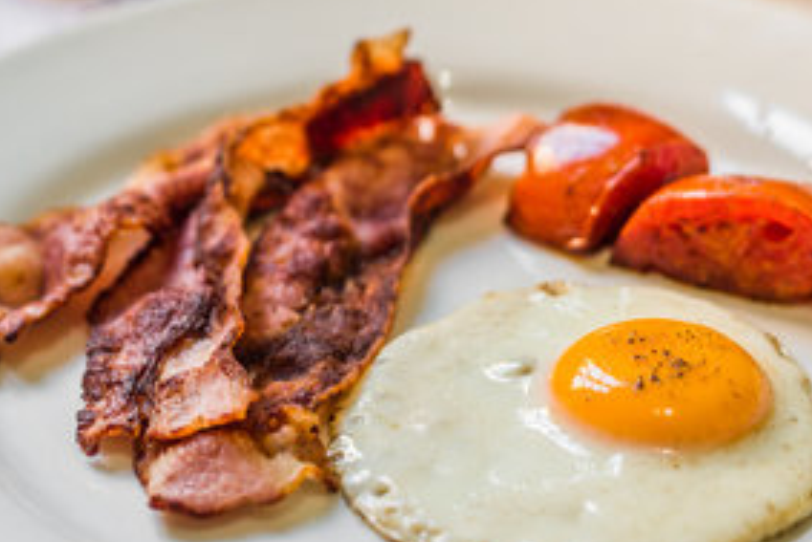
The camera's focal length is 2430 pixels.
<question>Can you estimate how long the egg yolk near (661, 385) is? A rough figure will do.</question>
<answer>0.04 meters</answer>
